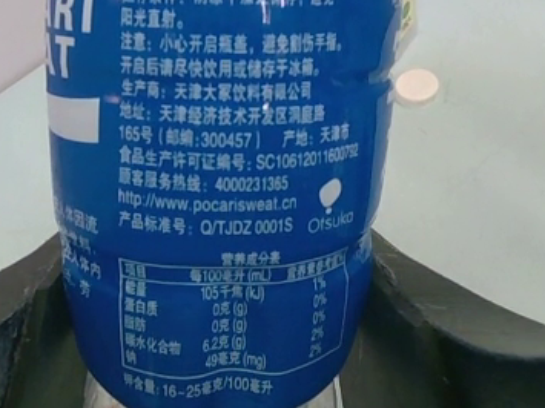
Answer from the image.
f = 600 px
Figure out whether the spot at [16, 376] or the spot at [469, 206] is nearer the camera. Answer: the spot at [16, 376]
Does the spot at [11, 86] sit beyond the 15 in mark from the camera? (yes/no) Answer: yes
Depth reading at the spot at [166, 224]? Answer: ~3.3 in
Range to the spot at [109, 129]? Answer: ~3.2 in
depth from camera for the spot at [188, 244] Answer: ~3.3 in
